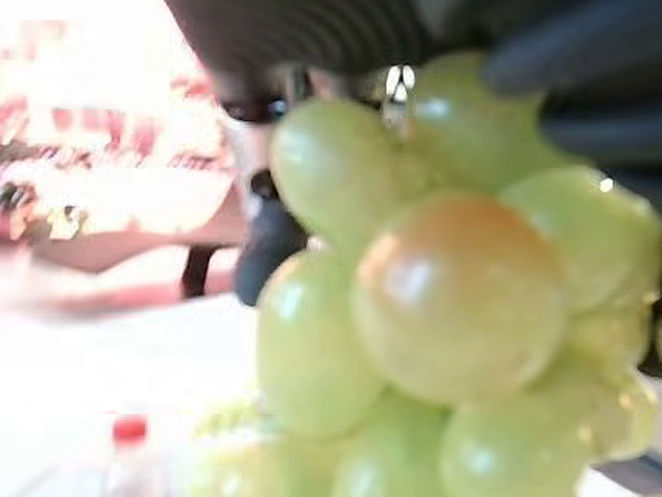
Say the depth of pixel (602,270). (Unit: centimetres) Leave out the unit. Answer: 7.3
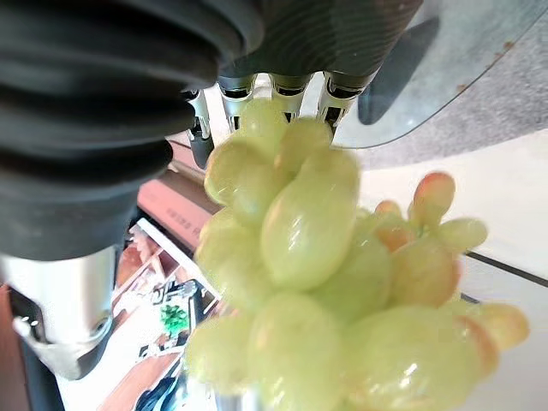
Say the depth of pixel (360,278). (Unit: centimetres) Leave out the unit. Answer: 6.2
